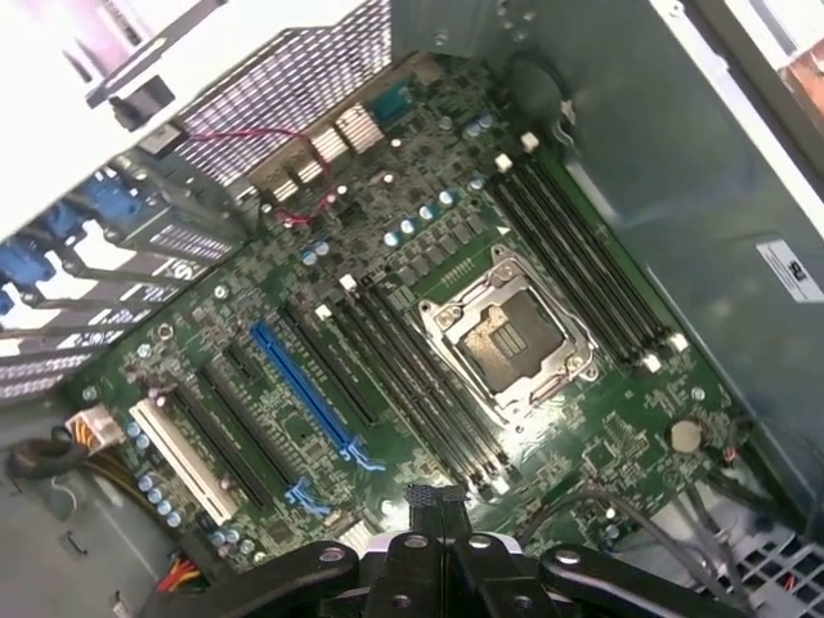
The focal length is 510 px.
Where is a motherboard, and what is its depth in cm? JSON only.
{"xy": [430, 316], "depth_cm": 31.3}
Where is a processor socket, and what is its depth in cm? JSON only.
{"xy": [505, 334], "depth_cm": 31.5}
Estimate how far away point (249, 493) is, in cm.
30.2
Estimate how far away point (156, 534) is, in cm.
30.2
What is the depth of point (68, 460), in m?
0.257
